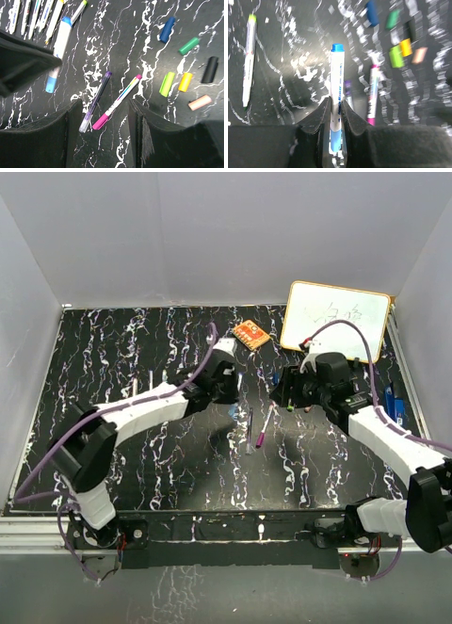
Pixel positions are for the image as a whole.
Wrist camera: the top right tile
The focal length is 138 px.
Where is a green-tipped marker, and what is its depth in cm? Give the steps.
Position in the image: (249, 59)
Edges: (246, 107), (252, 14)
Size in the image = √((252 − 246)² + (107 − 14)²) = 93 px
Actual size ≈ 13.6 cm
Depth = focal length × actual size ÷ size in the image = 138 × 13.6 ÷ 93 = 20.2 cm
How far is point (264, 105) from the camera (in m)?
0.209
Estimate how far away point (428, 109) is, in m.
0.302
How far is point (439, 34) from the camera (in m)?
0.296
